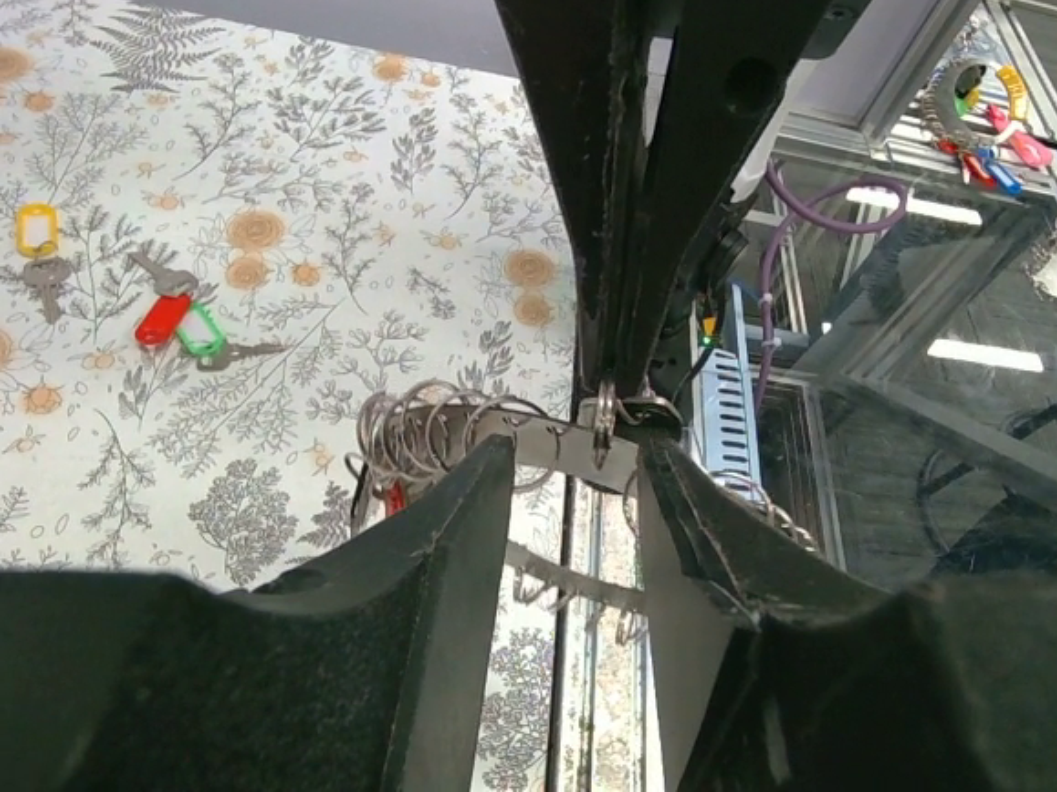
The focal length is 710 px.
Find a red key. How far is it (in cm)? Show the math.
Position in the image: (168, 312)
Opposite edges: (145, 344), (182, 294)
Size in the image = sqrt((182 - 145)^2 + (344 - 294)^2) = 62 px
Actual size: about 4.1 cm
Distance from the camera = focal length * actual size / size in the image = 710 * 4.1 / 62 = 47.0 cm
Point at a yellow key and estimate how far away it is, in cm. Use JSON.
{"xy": [39, 234], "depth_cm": 47.7}
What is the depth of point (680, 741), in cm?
8.8
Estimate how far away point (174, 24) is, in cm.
62.3
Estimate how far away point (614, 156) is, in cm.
11.2
